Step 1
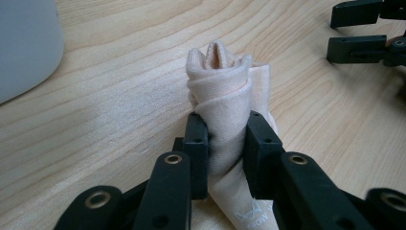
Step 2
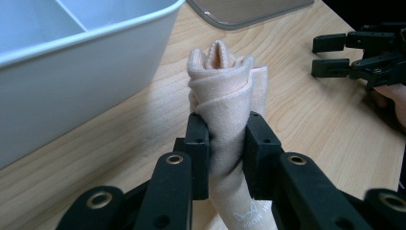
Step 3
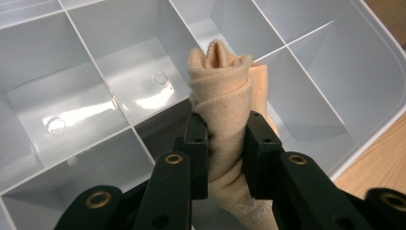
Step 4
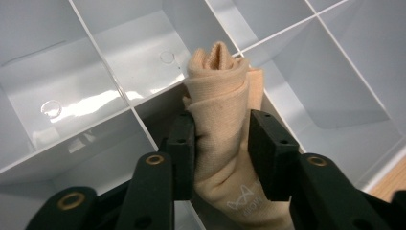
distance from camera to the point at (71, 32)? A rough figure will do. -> Somewhere near 0.14 metres.
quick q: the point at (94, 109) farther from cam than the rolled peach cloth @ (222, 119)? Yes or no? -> yes
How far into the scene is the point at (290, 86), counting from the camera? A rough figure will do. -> 0.17 metres.
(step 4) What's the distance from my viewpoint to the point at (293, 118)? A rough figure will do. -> It's 0.17 metres away.
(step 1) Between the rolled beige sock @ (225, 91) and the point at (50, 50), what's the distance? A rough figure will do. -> About 0.08 metres apart.
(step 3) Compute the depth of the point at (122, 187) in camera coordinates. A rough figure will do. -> Looks like 0.15 metres.
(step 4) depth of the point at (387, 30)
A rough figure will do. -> Maybe 0.15 metres.
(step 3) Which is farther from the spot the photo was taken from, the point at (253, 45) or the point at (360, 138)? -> The farther one is the point at (253, 45).
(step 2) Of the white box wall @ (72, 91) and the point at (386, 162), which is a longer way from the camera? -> Looks like the point at (386, 162).
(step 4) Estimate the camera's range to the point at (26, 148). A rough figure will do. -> Its depth is about 0.12 metres.
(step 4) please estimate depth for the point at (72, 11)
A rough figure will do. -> It's roughly 0.12 metres from the lens.
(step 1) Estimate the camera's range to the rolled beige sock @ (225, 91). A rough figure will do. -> The rolled beige sock @ (225, 91) sits about 0.08 metres away.
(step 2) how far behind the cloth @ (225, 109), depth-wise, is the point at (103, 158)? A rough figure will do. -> It's 0.05 metres farther away.
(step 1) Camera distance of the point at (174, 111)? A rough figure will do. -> About 0.12 metres.
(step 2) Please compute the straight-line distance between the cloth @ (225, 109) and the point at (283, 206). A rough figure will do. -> Around 0.04 metres.
